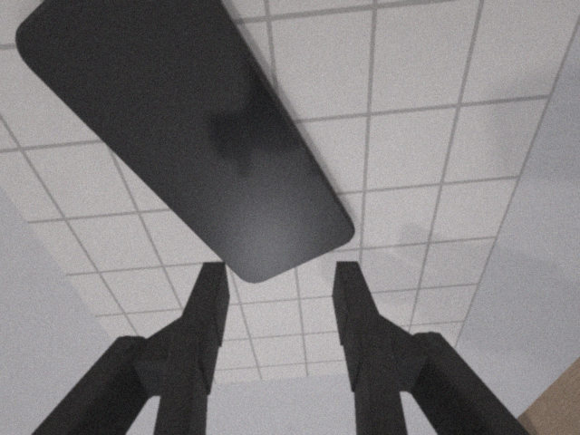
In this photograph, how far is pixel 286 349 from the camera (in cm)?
24.4

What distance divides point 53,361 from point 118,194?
0.590 feet

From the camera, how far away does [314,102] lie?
136 mm

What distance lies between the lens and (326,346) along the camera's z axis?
0.244 m

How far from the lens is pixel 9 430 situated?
1.024 ft

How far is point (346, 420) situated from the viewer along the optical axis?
0.322 m

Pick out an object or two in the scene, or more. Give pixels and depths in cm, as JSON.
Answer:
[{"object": "phone", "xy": [191, 123], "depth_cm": 13.1}]

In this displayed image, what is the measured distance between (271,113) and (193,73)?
0.033 m

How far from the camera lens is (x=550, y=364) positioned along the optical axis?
10.66 inches

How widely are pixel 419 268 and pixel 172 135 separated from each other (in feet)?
0.532

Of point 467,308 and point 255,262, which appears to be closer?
point 255,262

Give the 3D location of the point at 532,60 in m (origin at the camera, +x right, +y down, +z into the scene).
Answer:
(0.101, -0.065, 0.129)

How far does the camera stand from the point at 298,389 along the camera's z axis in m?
0.282

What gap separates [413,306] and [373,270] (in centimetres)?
5.0

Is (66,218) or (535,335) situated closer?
(66,218)

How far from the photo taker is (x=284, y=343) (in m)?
0.239

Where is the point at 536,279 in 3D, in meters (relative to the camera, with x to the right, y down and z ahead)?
(0.165, 0.041, 0.207)
